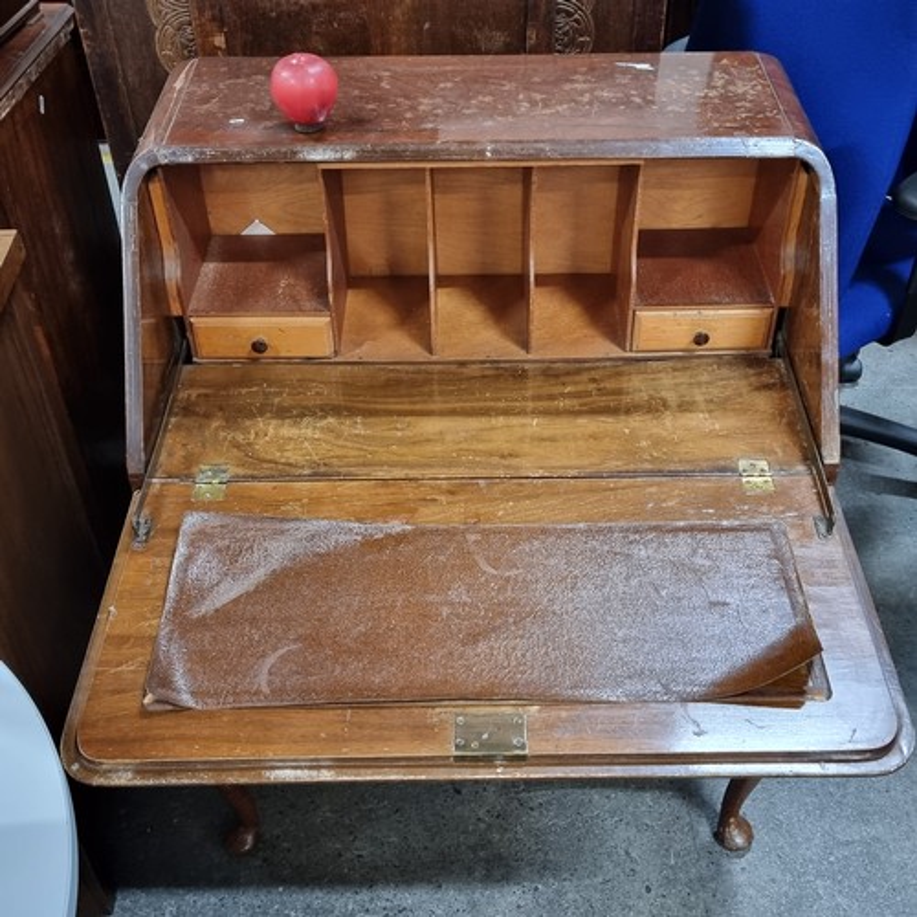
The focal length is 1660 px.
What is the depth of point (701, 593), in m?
1.65
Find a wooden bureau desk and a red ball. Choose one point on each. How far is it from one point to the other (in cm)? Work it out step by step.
Wooden bureau desk: at (483, 435), depth ~ 181.0 cm
Red ball: at (305, 88), depth ~ 170.2 cm
Gap in the image plane ~ 40.0 cm
Depth gap = 181.0 - 170.2 = 10.8 cm
Distance = sqrt(gap in the image plane**2 + depth gap**2) = sqrt(40.0**2 + 10.8**2) = 41.4 cm
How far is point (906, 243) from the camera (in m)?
2.02
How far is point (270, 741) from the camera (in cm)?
154.7
